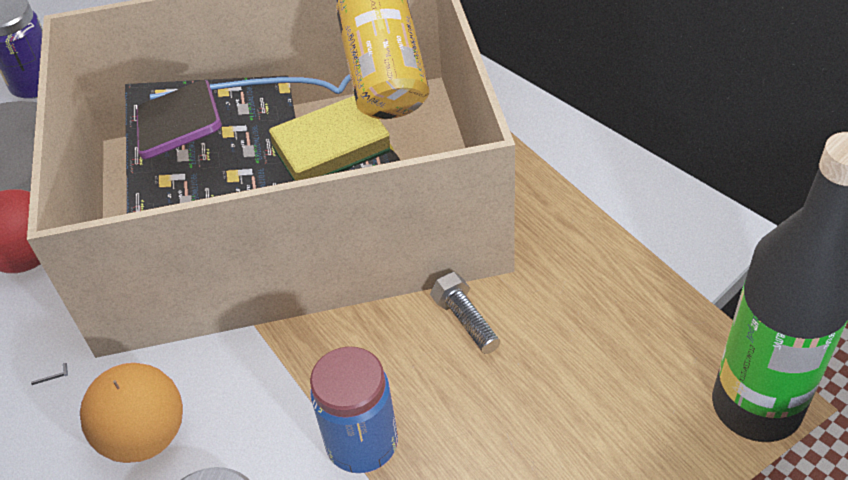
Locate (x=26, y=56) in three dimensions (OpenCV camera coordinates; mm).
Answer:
(-448, -207, 1113)

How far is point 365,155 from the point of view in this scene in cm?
91.9

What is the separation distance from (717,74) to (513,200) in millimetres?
563

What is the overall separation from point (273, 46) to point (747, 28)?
0.589 meters

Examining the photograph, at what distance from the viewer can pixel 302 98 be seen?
3.655 feet

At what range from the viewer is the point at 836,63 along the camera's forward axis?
1.156 m

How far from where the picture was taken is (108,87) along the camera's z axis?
1.049 m

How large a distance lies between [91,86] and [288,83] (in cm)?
20.7

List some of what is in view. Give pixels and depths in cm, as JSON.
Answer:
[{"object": "phone", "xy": [176, 119], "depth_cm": 91.0}, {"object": "jar", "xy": [354, 409], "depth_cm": 74.3}]

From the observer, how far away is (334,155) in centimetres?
89.9

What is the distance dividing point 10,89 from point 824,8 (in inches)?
37.13

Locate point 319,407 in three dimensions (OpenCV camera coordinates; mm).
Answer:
(-81, 129, 762)

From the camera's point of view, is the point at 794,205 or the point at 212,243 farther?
the point at 794,205

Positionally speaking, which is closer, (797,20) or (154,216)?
(154,216)

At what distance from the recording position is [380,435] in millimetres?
783

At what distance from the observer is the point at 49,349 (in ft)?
3.034

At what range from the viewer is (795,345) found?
70.8cm

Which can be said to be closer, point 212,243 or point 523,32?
point 212,243
